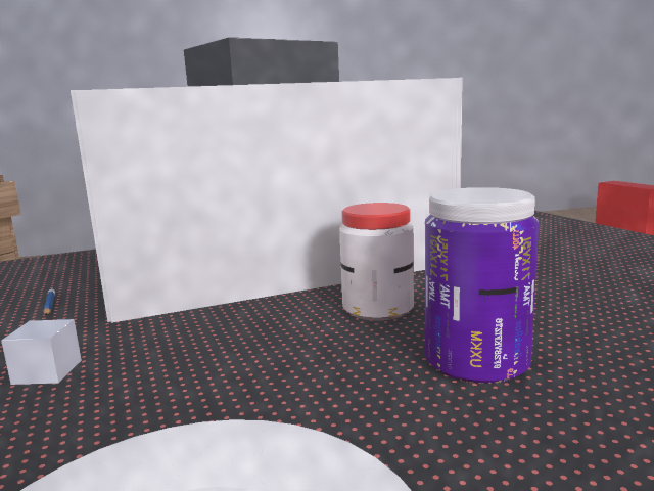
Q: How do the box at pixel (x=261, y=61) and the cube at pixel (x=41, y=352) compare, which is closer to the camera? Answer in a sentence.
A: Comparing how far the box at pixel (x=261, y=61) and the cube at pixel (x=41, y=352) are from the camera, the nearer is the cube.
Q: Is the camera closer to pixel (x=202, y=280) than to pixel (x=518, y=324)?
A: no
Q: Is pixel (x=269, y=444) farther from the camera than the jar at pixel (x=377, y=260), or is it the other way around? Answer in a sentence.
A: Of pixel (x=269, y=444) and the jar at pixel (x=377, y=260), the camera is farther from the jar at pixel (x=377, y=260).
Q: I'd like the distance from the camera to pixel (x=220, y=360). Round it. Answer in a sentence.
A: Pixel (x=220, y=360) is at a depth of 0.48 meters.
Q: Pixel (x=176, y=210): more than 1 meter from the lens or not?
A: no
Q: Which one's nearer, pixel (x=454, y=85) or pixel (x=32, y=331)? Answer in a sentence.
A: Of pixel (x=454, y=85) and pixel (x=32, y=331), nearest the camera position is pixel (x=32, y=331).
